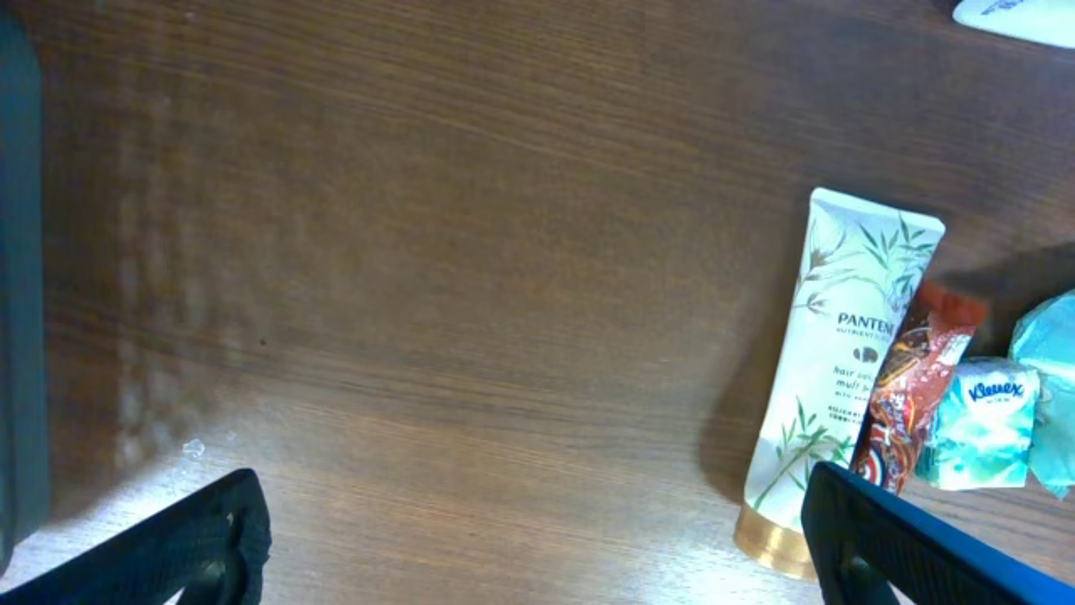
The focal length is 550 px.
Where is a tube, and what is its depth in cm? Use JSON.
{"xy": [870, 242], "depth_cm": 29.5}
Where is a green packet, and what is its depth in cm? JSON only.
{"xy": [976, 452], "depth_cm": 31.2}
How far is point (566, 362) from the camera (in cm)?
33.1
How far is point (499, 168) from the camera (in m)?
0.307
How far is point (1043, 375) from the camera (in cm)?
30.2
